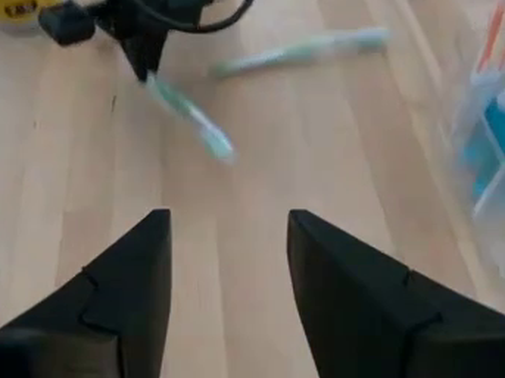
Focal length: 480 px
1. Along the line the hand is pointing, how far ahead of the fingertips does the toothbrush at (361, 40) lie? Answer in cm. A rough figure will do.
41
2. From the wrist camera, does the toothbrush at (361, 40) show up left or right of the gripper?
right
